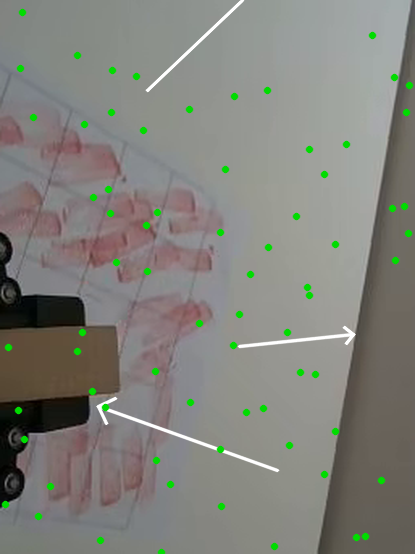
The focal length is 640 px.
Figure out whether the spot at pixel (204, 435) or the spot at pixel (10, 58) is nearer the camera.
spot at pixel (10, 58)
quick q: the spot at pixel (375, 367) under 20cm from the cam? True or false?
false
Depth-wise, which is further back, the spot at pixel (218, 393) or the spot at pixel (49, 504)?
spot at pixel (218, 393)
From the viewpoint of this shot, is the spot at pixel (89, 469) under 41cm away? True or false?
true
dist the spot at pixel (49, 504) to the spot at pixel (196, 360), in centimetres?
11.2
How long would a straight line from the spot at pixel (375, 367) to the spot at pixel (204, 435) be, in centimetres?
15.6
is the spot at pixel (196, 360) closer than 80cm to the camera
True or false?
true
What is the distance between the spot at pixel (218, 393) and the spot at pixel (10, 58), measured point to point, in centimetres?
20.5
